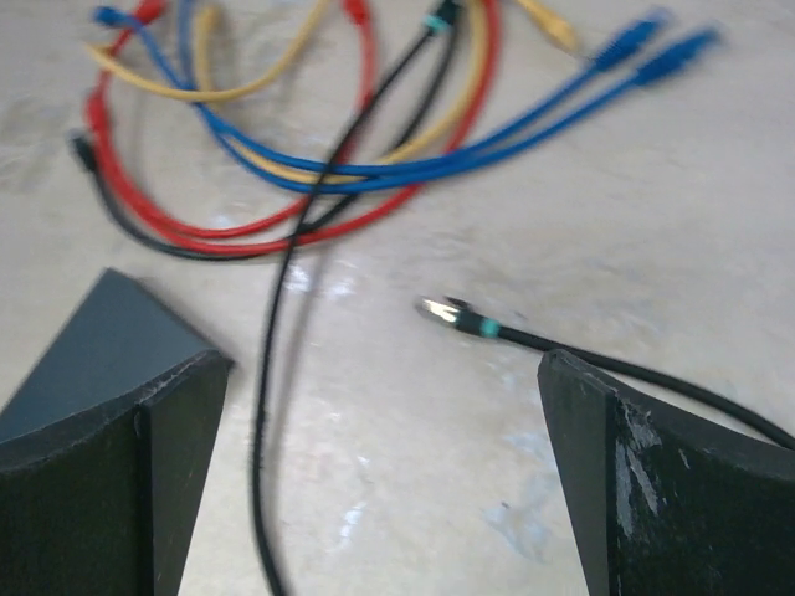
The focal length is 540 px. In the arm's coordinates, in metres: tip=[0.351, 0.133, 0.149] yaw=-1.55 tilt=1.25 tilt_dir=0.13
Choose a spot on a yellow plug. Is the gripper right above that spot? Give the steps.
Yellow plug: at (543, 24)
Going straight down, the gripper lands at: (460, 463)
Error right in the image: about 0.067 m
Error up in the image: about 0.229 m
Image right, in the arm's axes = (cos(yaw), sin(yaw)) = (cos(-1.55), sin(-1.55)) = (0.021, -1.000)
Image up, in the arm's axes = (-sin(yaw), cos(yaw)) = (1.000, 0.021)
Move = error right * image right + error up * image up = 0.067 * (0.021, -1.000) + 0.229 * (1.000, 0.021) = (0.230, -0.062) m
Target = tip + move = (0.351, 0.133) + (0.230, -0.062) = (0.581, 0.071) m
Length of the move = sqrt(0.230^2 + (-0.062)^2) = 0.238 m
Lined up (within 0.02 m)? 0.238 >= 0.02, so no
